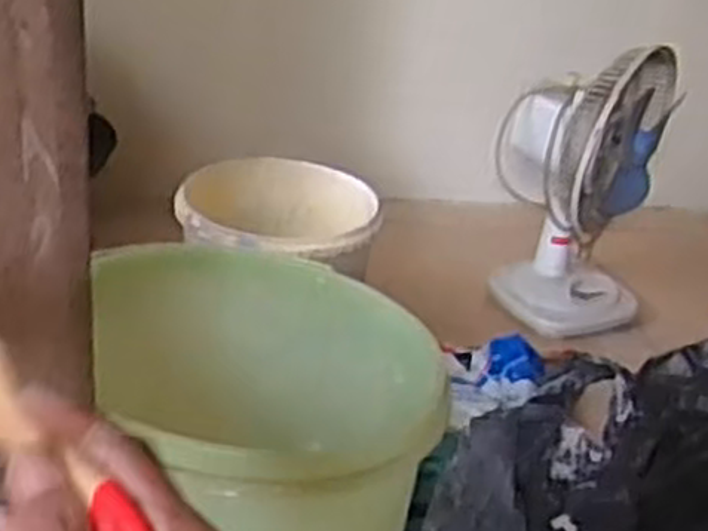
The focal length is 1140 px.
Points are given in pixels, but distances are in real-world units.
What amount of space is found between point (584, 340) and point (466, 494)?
0.623 metres

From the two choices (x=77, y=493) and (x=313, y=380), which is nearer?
(x=77, y=493)

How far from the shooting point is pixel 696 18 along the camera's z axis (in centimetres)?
192.3

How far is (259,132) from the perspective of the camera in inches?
64.52

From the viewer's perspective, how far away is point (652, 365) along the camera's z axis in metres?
1.230

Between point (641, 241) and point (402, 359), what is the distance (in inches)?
44.75

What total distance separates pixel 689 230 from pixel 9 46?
5.042 feet

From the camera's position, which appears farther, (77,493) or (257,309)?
(257,309)

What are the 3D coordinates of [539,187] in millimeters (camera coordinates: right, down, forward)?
(227, -94, 1418)

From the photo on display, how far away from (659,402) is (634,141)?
1.198 ft

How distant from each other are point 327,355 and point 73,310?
1.020 ft

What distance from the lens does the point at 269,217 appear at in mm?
1274

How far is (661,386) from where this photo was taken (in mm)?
1169

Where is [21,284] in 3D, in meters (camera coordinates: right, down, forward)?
(-0.170, 0.010, 0.578)

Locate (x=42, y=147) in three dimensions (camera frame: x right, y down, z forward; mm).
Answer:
(-155, -58, 568)

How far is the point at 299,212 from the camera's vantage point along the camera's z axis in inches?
49.92

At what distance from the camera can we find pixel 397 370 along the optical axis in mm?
883

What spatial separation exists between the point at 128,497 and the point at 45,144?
24.2 cm

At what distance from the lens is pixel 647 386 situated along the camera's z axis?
1180 mm

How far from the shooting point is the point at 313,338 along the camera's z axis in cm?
91.0
